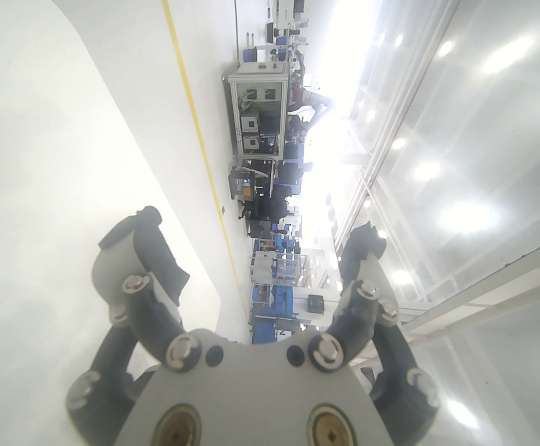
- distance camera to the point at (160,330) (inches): 2.8
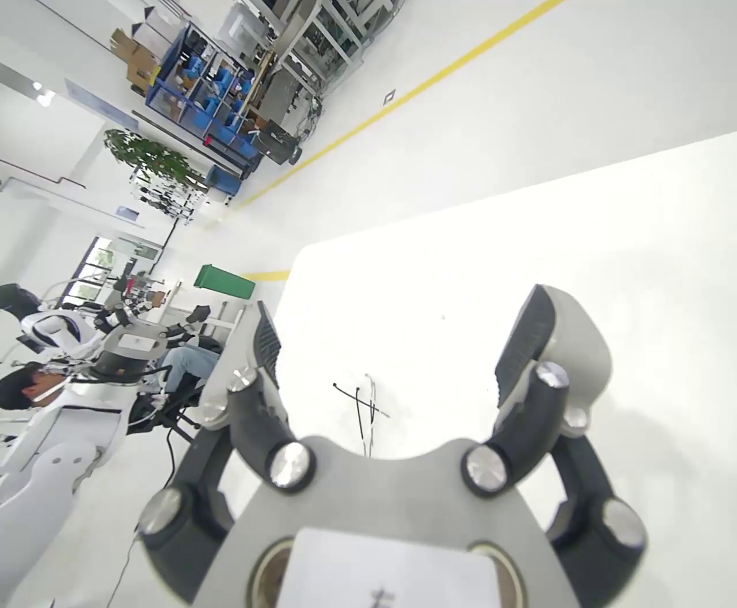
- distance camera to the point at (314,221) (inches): 94.1
